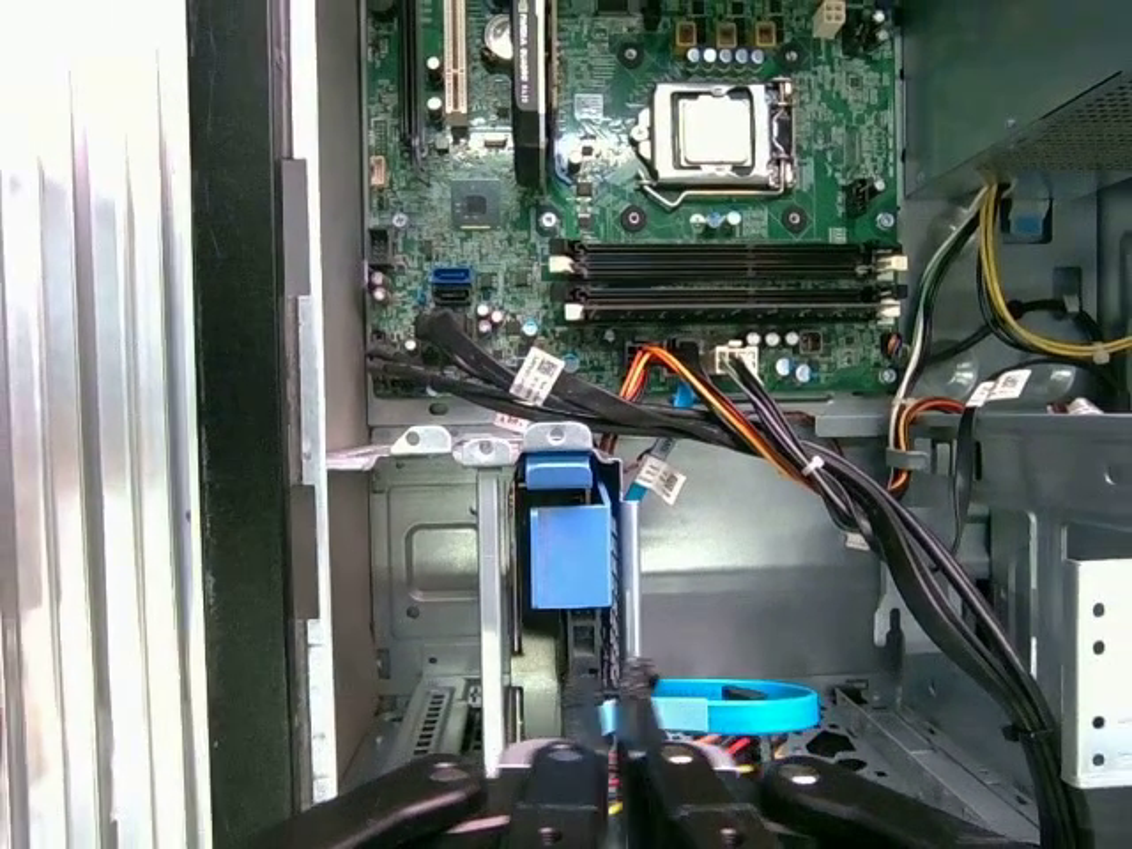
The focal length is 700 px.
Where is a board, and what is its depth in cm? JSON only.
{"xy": [842, 92], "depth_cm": 32.2}
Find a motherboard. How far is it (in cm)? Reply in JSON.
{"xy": [607, 177], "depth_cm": 31.7}
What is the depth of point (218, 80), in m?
0.155
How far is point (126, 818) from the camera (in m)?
0.330
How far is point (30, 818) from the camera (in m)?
0.327
